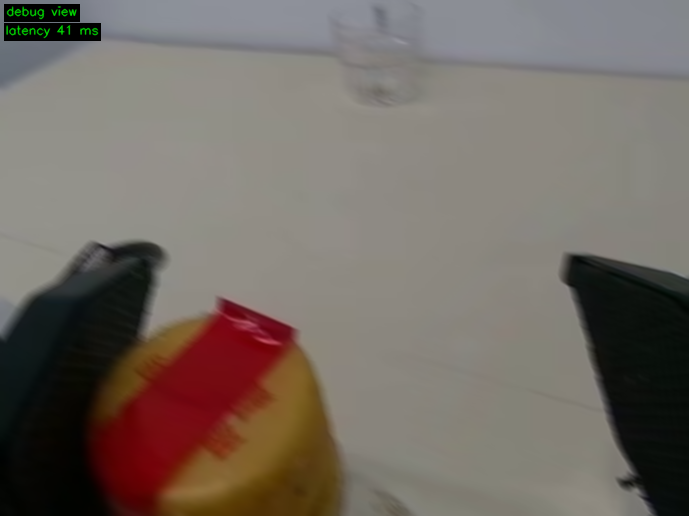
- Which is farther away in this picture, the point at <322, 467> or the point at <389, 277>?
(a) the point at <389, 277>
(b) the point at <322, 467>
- (a)
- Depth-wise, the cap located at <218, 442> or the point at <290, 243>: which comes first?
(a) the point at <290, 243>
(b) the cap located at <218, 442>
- (b)
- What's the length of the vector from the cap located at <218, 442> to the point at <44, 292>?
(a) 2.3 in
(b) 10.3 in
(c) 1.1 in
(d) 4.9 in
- (c)
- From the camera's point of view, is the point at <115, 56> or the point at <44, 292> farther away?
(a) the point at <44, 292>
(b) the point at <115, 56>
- (b)
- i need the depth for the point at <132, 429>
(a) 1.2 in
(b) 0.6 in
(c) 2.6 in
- (c)
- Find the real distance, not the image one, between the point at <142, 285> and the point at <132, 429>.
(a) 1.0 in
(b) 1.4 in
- (a)
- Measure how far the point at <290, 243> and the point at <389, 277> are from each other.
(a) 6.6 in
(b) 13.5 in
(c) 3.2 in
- (c)
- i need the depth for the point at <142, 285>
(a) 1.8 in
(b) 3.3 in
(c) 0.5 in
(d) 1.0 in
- (b)
